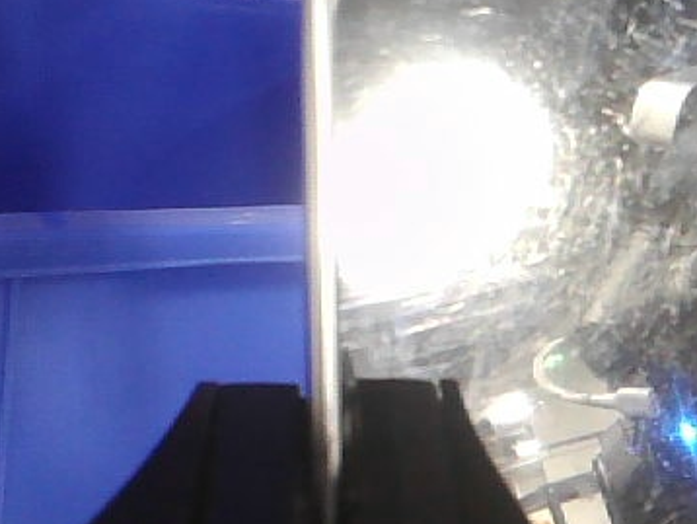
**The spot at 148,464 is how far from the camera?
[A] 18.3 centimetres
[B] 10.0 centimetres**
B

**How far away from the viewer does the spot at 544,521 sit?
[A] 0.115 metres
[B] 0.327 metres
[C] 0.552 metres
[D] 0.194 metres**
D

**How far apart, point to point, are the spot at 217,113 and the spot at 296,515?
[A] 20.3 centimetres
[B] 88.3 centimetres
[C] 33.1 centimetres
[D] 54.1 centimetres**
D

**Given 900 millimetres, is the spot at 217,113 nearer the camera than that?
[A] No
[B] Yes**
B

